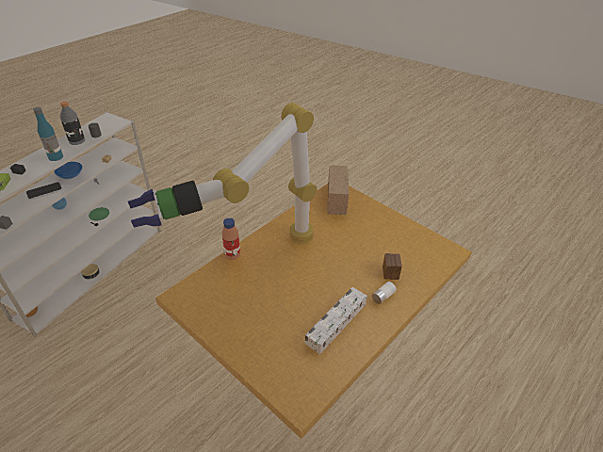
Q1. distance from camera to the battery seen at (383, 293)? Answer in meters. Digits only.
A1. 1.2

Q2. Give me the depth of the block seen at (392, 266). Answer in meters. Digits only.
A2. 1.3

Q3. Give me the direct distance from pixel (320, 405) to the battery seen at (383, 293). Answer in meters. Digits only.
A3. 0.3

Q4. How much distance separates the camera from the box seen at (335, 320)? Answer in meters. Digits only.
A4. 1.2

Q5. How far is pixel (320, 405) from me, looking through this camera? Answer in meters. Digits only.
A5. 1.0

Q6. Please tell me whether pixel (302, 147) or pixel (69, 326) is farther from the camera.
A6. pixel (69, 326)

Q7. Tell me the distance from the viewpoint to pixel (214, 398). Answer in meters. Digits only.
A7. 2.0

